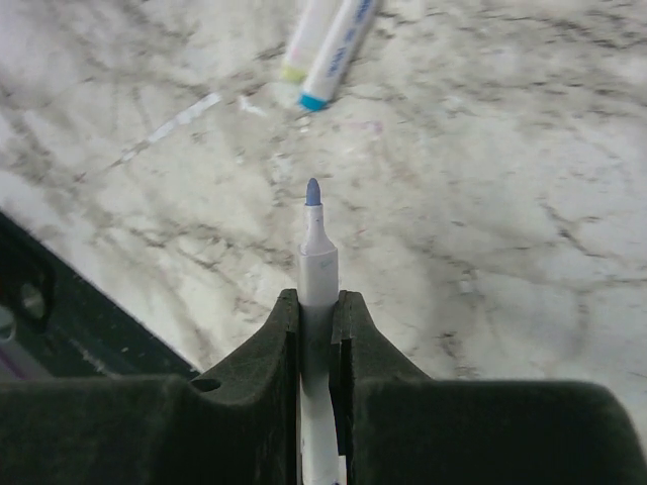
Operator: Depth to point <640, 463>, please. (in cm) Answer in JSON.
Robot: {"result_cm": 3.1}
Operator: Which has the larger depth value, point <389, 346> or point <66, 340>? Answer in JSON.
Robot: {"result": "point <66, 340>"}
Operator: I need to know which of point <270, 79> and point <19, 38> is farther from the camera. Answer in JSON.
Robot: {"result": "point <19, 38>"}
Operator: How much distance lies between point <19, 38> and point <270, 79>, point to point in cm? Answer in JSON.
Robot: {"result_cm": 20.1}
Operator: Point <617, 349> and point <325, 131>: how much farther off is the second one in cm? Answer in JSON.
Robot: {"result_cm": 3.8}
